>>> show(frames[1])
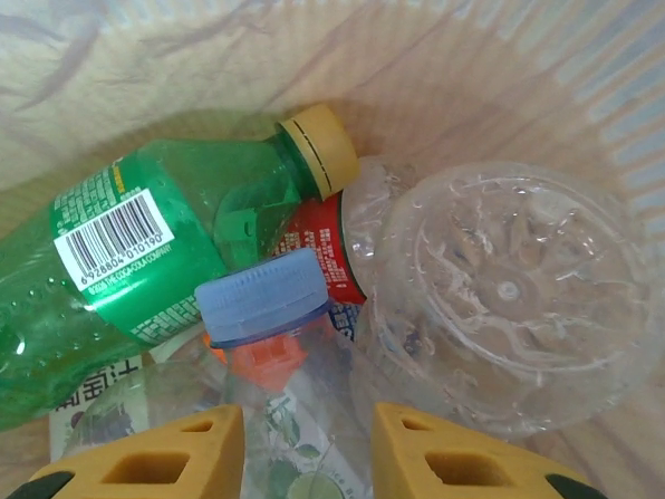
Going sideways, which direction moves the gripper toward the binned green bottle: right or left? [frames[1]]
left
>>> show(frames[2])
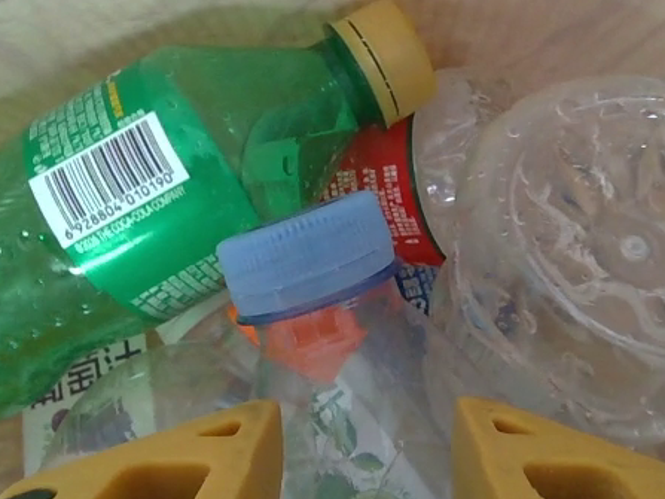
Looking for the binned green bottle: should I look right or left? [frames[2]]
left
